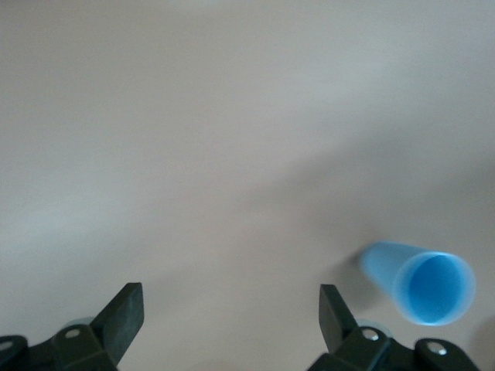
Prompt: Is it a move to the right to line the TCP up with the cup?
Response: Yes

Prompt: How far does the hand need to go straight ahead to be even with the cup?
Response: 171 mm

